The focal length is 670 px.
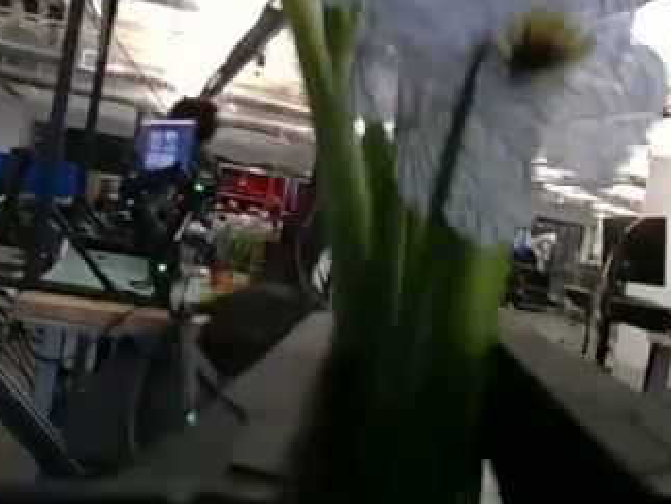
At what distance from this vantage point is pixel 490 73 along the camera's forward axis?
0.087m

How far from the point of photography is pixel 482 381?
0.092 metres

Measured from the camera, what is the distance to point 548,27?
8.6cm

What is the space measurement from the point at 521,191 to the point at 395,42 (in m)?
0.026

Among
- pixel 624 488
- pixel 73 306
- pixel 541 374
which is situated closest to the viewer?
pixel 624 488

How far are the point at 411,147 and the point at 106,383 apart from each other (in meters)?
0.308

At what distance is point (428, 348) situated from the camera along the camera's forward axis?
9.1 centimetres

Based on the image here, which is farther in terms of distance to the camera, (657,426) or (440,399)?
(440,399)

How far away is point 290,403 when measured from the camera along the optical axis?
74 mm

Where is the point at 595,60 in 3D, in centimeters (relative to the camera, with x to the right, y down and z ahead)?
(3.4, -2.5, 8.7)

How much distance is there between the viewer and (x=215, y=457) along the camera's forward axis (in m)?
0.062

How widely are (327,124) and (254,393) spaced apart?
0.127ft

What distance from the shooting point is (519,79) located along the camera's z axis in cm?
8.7

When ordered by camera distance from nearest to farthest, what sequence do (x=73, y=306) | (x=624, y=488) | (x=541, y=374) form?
(x=624, y=488) → (x=541, y=374) → (x=73, y=306)

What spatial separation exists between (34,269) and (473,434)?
6.313ft

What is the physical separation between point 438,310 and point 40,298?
1.797 meters

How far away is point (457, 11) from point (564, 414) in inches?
1.99

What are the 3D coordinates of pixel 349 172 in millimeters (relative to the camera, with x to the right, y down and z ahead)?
(2, -11, 93)

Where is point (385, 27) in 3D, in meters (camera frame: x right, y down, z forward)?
(0.007, -0.030, 0.088)

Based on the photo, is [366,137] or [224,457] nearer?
[224,457]

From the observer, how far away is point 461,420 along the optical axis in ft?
0.300

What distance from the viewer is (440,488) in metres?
0.092

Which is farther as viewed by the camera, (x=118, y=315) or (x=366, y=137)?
(x=118, y=315)
